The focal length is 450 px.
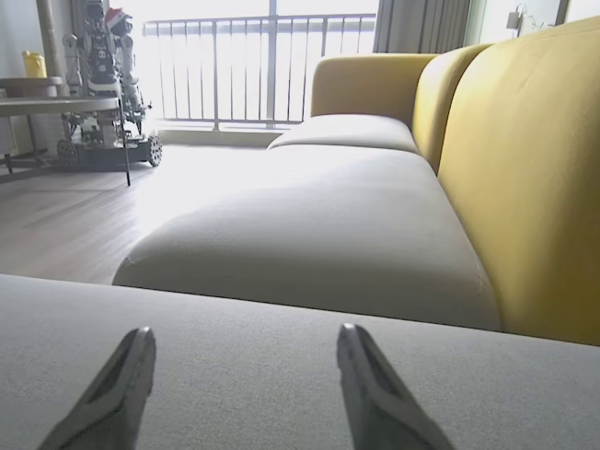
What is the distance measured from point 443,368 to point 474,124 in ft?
2.795

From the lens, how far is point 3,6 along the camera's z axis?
3112 millimetres

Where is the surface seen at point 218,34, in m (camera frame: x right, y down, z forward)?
(-0.687, -1.566, 4.009)

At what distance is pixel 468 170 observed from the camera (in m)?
1.073

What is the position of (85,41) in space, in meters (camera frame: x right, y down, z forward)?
(-1.327, -1.132, 2.858)

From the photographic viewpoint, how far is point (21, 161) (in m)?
2.942

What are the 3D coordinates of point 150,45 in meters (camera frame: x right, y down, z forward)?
(-1.302, -1.548, 4.092)

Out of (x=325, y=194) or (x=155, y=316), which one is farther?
(x=325, y=194)

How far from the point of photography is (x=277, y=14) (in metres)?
3.910

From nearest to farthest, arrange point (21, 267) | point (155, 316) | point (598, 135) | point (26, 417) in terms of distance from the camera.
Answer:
point (26, 417), point (155, 316), point (598, 135), point (21, 267)

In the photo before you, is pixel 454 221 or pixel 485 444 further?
pixel 454 221

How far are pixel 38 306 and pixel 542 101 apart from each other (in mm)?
691

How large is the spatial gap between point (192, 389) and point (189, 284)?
0.355 m

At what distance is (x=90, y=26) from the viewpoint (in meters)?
2.809

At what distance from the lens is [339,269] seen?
0.644 m

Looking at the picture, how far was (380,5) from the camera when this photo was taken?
359.8cm

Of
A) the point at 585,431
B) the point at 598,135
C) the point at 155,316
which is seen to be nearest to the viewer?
the point at 585,431

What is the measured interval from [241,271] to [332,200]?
1.026 ft

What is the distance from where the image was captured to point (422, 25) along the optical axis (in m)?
3.579

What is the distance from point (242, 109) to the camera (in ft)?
13.598

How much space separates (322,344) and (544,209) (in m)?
0.371

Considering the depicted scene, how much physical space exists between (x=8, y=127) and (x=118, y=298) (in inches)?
113.77

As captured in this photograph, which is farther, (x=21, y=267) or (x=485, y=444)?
(x=21, y=267)
